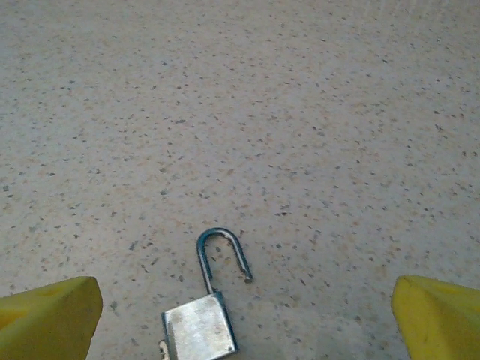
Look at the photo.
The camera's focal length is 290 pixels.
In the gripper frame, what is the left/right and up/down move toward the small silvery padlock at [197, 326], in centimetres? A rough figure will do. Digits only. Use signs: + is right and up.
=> [-2, -4]
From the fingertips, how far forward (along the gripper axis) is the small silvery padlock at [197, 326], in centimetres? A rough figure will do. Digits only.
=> 2
